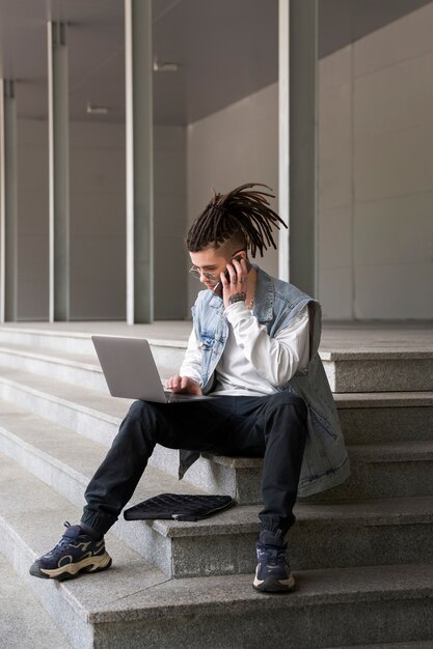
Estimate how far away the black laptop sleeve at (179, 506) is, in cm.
325.4
